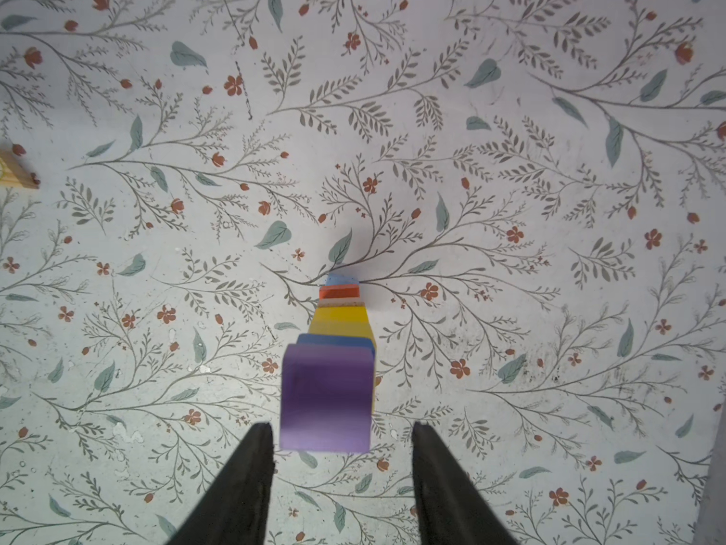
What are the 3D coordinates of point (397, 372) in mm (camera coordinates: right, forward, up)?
(31, 314, -89)

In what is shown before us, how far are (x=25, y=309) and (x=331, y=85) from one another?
339 mm

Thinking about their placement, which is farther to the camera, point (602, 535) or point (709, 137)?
point (602, 535)

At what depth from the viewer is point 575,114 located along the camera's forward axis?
29.3 cm

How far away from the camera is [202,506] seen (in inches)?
2.51

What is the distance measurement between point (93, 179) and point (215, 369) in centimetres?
19.3

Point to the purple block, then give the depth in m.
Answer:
(326, 398), 0.105 m

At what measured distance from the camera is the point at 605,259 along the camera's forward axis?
314mm

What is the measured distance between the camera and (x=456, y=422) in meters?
0.33

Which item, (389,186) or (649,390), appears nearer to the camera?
(389,186)

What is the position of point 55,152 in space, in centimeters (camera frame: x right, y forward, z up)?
(-27.2, 26.1, 9.9)

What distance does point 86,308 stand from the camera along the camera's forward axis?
282mm

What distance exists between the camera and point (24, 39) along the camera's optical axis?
0.810 ft

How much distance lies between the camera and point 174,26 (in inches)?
10.06

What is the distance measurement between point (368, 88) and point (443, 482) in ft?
0.92

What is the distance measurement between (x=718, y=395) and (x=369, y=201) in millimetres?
382

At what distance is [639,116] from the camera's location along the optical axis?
29.7cm

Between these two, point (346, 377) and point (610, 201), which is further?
point (610, 201)
